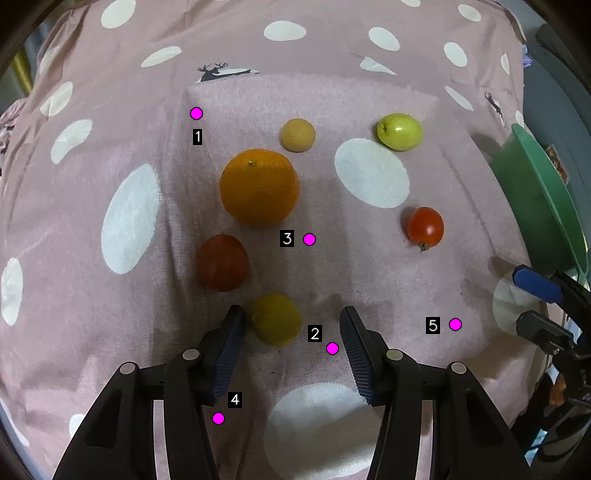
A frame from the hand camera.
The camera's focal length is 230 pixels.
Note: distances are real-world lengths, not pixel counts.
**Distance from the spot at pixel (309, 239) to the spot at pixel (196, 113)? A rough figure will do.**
About 13 centimeters.

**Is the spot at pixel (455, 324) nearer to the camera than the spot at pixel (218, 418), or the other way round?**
I'd say the spot at pixel (218, 418).

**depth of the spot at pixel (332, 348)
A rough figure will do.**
12 centimeters.

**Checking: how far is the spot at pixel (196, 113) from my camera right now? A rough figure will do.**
Close to 14 centimeters.

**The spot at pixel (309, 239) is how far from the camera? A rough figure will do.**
Roughly 14 centimeters.

